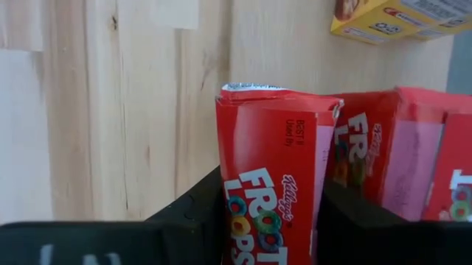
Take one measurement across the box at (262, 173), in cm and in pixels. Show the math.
True size ≈ 2.9 cm
Endpoints: (221, 173), (324, 173)
Size in the image = 324 − 221 = 103 px
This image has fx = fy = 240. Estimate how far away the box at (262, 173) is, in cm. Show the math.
Distance from the camera = focal length × true size / size in the image = 240 × 2.9 / 103 = 6.8 cm
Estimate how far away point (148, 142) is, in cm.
20.8
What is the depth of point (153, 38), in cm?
20.2
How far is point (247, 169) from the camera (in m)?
0.069
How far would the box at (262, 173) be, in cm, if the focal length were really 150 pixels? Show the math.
Distance from the camera = focal length × true size / size in the image = 150 × 2.9 / 103 = 4.2 cm
